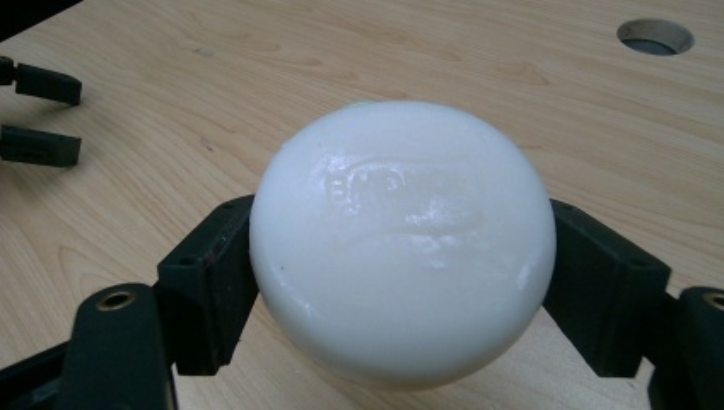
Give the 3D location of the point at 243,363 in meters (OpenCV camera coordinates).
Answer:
(-0.056, 0.075, 0.174)

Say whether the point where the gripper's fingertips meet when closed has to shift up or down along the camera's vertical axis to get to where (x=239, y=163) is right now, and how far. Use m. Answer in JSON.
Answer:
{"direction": "up", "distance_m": 0.035}

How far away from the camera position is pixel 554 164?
0.220 metres

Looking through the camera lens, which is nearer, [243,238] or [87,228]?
[243,238]

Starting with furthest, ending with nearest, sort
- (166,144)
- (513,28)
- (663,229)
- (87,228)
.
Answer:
1. (513,28)
2. (166,144)
3. (87,228)
4. (663,229)

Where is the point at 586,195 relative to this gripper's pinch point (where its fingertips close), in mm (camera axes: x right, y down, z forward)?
(117, -12, 93)

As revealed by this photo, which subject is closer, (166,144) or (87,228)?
(87,228)

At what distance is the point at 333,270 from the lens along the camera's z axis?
0.225 feet

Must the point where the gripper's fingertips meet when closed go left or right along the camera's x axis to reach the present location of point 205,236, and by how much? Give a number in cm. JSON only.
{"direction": "left", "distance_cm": 4.0}

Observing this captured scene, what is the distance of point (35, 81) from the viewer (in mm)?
289

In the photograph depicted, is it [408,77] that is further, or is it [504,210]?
[408,77]

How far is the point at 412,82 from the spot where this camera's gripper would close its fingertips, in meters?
0.194

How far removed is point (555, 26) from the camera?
0.299 metres

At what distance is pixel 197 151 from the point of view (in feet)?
0.863

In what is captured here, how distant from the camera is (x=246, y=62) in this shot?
32.0 centimetres

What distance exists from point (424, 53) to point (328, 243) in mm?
267

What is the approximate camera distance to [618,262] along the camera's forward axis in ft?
0.220

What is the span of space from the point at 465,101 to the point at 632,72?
0.119m

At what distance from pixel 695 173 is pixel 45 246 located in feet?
1.267

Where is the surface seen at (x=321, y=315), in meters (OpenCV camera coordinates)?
(-0.007, 0.020, 0.067)

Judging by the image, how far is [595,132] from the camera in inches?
9.09

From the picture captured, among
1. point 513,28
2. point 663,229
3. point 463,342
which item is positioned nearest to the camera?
point 463,342

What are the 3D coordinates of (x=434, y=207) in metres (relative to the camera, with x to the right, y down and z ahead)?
(0.014, 0.001, 0.072)

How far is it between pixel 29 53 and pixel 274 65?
0.271 metres

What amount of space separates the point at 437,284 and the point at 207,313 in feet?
0.138

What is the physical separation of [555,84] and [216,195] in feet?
0.800

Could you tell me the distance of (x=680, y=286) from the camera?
6.76 inches
